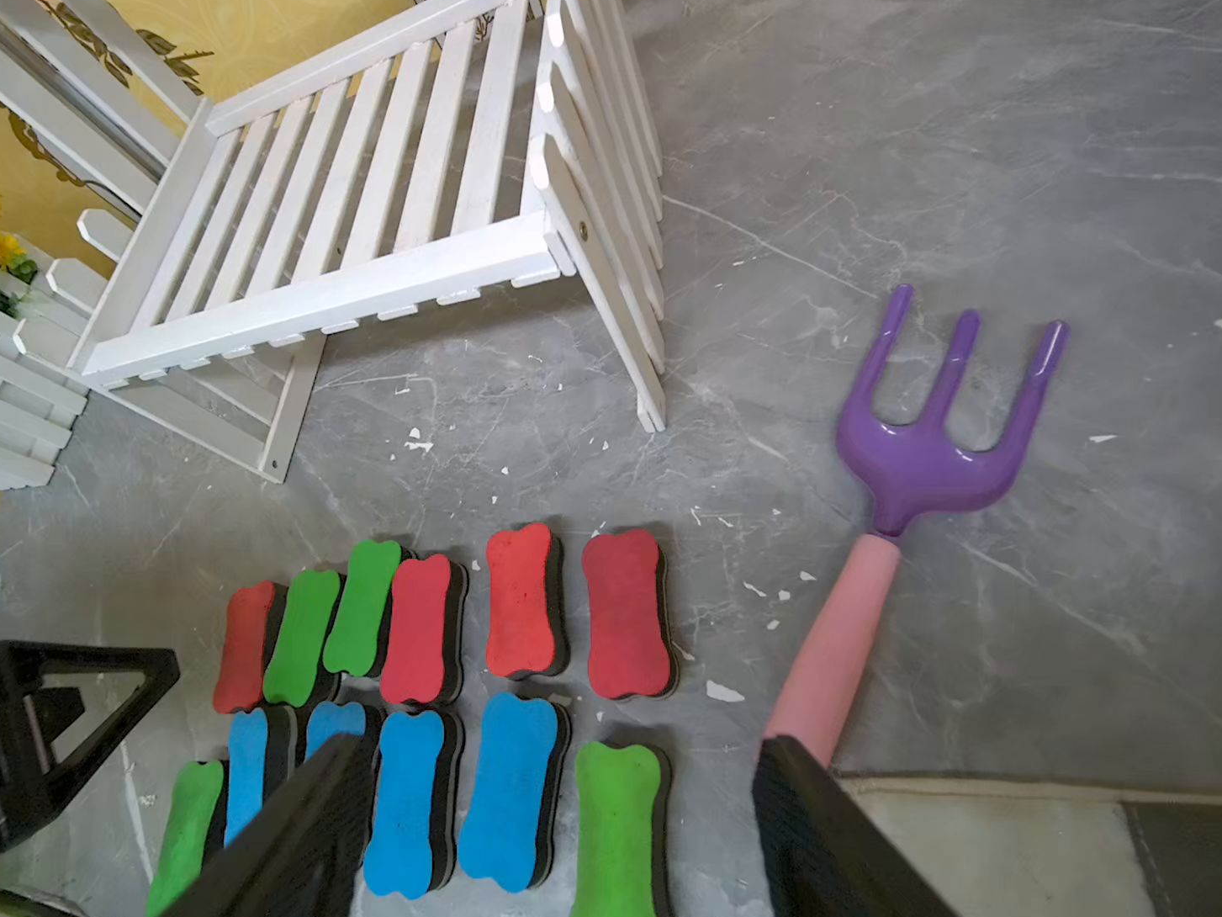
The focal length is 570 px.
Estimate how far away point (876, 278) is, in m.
0.304
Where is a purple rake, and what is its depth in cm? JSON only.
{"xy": [917, 471], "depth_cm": 24.8}
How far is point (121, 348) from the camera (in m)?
0.284
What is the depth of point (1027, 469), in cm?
24.2
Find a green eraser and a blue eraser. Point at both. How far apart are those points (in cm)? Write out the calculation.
Green eraser: pixel (373, 562), depth ~ 32.6 cm
Blue eraser: pixel (525, 727), depth ~ 25.9 cm
Difference across the image ~ 10.6 cm
Depth difference = 32.6 - 25.9 = 6.7 cm
Straight-line distance = sqrt(difference across the image**2 + depth difference**2) = sqrt(10.6**2 + 6.7**2) = 12.5 cm
